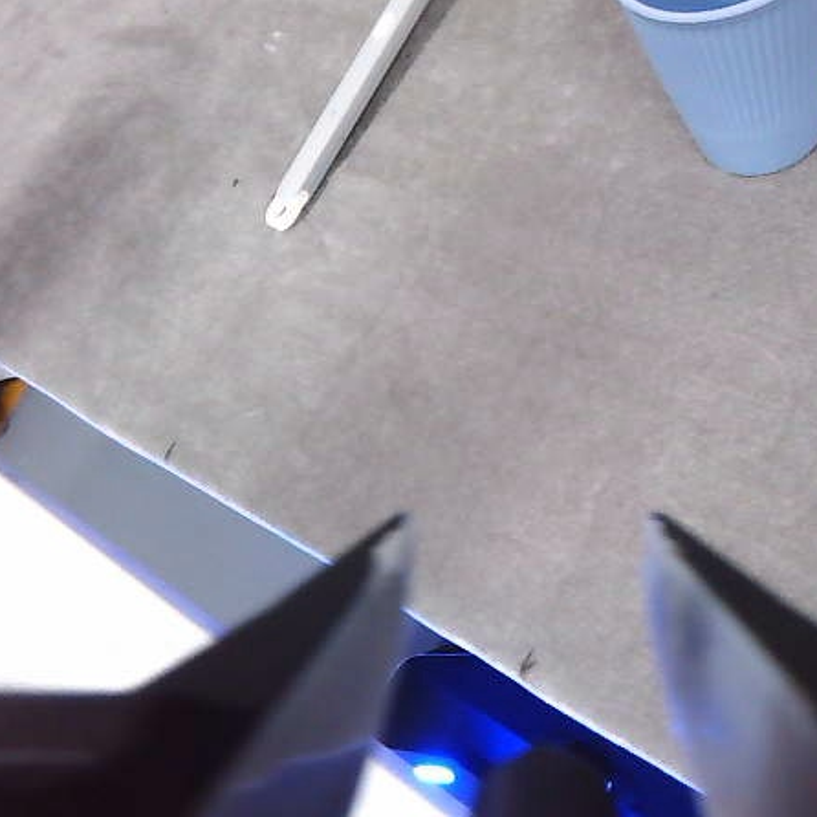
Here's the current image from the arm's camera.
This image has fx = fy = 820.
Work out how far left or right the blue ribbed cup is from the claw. Right 6.3cm
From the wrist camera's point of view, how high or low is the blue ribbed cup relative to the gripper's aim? Up 8.3cm
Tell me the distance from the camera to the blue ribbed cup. ~25.6cm
